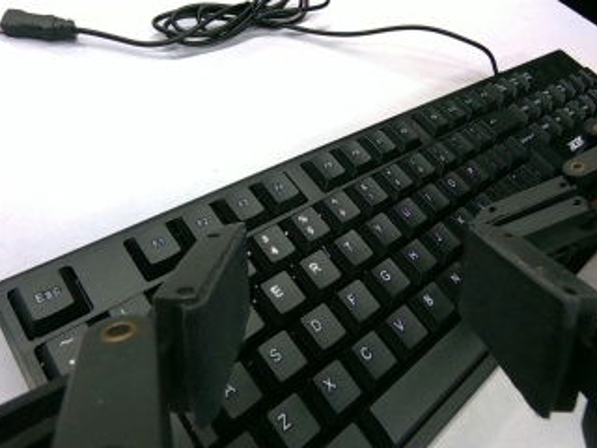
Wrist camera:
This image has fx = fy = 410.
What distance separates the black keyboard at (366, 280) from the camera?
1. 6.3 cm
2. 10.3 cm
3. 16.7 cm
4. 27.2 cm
3.
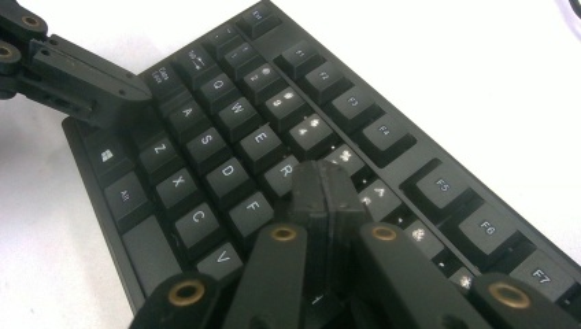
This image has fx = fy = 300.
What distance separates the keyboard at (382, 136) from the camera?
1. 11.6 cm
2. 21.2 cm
1.
